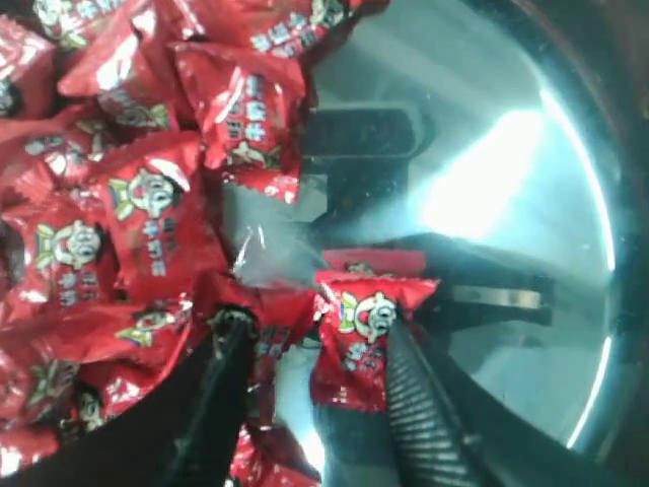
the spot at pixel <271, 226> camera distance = 13 cm
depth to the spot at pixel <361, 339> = 12 cm
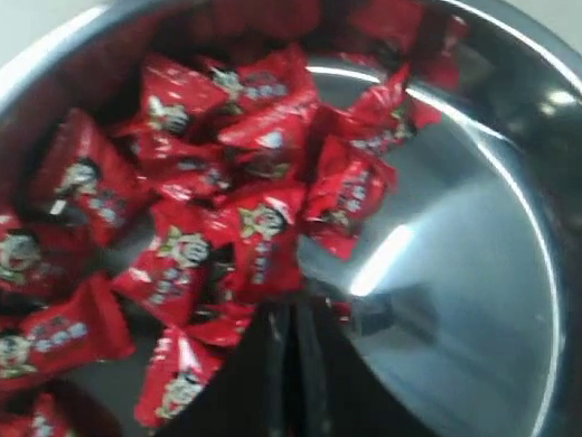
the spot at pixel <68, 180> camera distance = 16 cm
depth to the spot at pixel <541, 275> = 19 cm
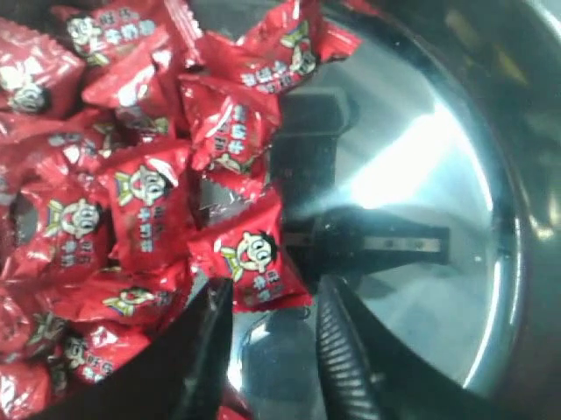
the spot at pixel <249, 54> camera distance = 12 cm
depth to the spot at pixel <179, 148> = 12 cm
